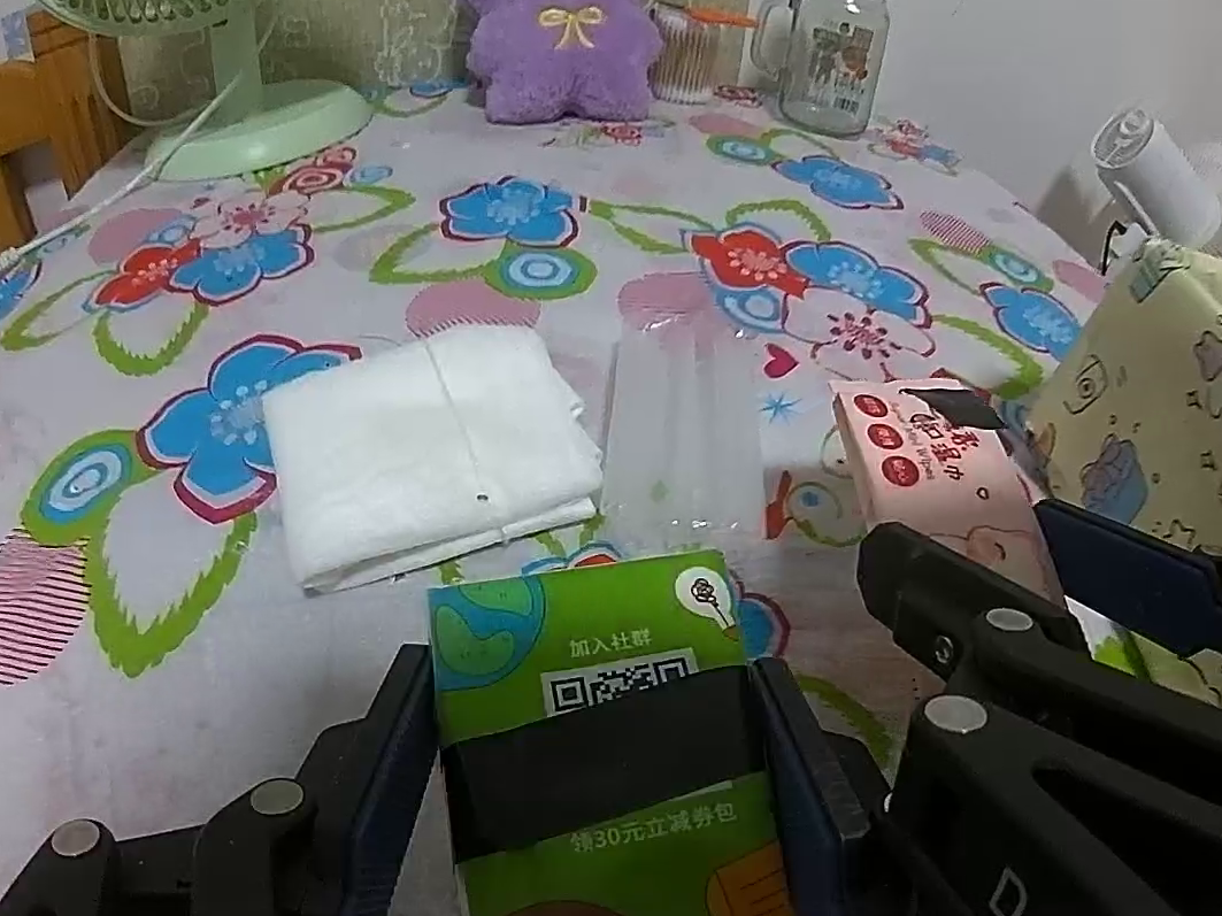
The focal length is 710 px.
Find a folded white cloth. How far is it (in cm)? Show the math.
Location: (430, 461)
Endpoints: (276, 495), (582, 404)
Size in the image = √((582 - 276)² + (495 - 404)²) = 319 px
True size ≈ 9.1 cm
Distance from the camera = focal length · true size / size in the image = 710 · 9.1 / 319 = 20.3 cm
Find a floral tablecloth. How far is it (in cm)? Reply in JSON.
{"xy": [62, 622], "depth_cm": 16.7}
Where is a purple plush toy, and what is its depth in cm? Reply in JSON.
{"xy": [562, 7], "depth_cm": 40.8}
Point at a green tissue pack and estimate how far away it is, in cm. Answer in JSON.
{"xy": [597, 691], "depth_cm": 10.4}
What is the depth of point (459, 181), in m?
0.374
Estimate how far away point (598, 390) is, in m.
0.248
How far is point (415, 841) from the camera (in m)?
0.139
